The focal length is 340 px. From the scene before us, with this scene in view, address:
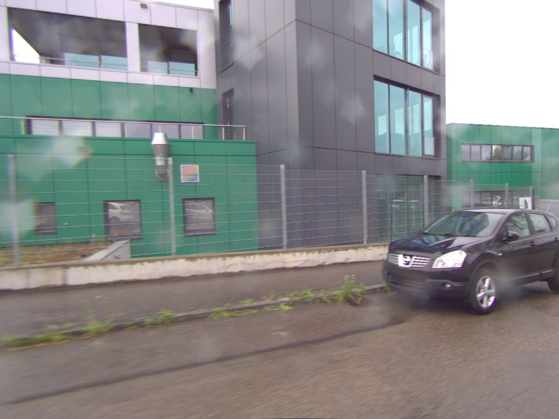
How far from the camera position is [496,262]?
5.12 meters

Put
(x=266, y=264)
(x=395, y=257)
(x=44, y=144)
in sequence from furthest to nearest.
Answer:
(x=44, y=144)
(x=266, y=264)
(x=395, y=257)

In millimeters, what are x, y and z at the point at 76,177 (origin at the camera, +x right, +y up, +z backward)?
(-7231, 1078, -12827)

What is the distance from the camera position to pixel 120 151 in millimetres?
13165

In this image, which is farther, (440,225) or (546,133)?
(546,133)

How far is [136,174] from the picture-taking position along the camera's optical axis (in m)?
13.3

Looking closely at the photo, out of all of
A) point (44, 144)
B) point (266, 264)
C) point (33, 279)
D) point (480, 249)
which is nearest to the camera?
point (480, 249)

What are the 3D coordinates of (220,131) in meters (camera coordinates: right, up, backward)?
(-2.43, 3.16, -14.69)

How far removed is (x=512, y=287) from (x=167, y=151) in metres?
11.9

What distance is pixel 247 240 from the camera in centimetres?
1451

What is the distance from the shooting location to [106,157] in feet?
42.8

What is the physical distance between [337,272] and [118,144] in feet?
31.0

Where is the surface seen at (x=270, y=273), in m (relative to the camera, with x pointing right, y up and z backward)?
(-0.19, -1.41, -7.93)

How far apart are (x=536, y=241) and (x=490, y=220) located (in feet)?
5.65

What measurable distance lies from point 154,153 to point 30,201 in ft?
14.5

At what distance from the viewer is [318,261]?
28.0 feet

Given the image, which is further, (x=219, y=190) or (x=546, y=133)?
(x=546, y=133)

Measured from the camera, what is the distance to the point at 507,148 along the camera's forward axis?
34745 millimetres

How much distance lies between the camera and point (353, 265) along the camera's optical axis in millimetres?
8891

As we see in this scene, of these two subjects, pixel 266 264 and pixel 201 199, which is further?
pixel 201 199

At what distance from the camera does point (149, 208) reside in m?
13.5

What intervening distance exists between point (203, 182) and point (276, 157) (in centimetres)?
314

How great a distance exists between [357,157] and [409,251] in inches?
350
